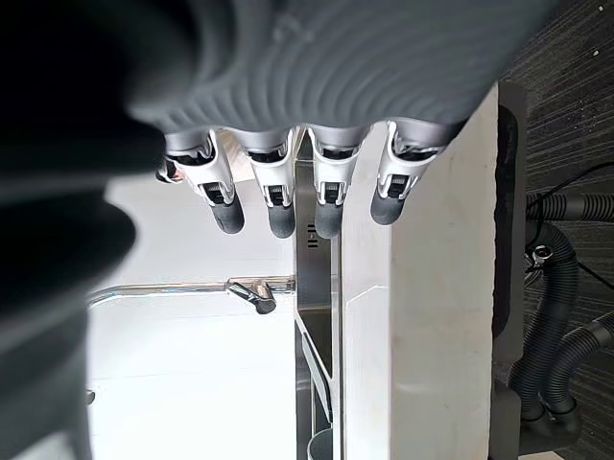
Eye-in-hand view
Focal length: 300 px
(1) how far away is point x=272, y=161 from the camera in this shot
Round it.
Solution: 11 centimetres
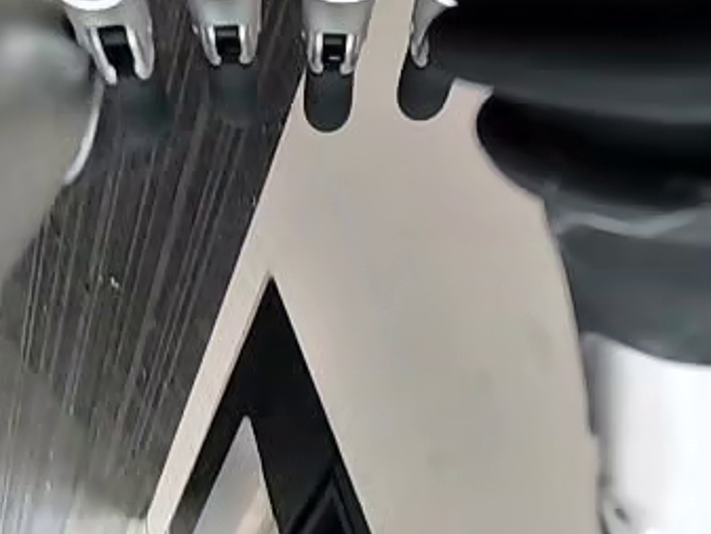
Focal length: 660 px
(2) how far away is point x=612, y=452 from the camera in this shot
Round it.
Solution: 7 centimetres
